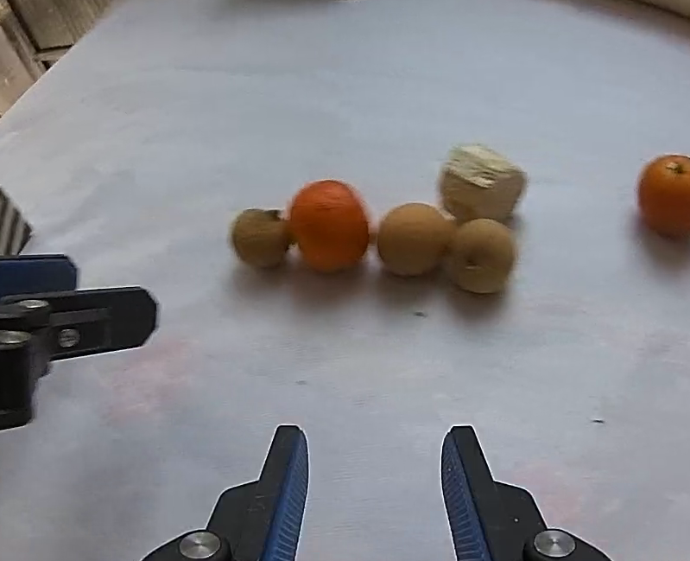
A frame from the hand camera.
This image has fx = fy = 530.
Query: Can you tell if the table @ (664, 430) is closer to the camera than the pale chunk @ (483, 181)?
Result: yes
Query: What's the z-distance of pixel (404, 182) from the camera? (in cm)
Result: 22.8 cm
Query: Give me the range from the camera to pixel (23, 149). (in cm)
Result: 32.7 cm
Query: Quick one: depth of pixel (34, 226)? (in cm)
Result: 27.1 cm
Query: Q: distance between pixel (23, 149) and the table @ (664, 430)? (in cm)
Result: 40.9 cm
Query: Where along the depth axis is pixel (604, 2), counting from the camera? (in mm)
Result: 292 mm
